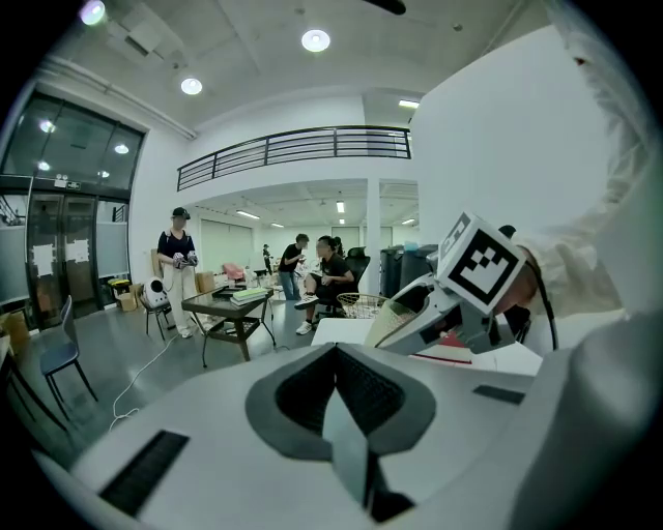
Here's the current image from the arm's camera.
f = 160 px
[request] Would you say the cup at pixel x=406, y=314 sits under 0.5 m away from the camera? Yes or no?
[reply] Yes
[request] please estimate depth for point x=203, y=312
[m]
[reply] Approximately 0.940 m.
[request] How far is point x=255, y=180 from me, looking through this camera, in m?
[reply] 2.865 m from the camera.
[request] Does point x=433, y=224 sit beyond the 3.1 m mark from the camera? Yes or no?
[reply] No
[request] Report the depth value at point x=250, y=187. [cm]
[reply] It's 289.3 cm away.
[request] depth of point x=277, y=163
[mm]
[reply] That's 2894 mm.
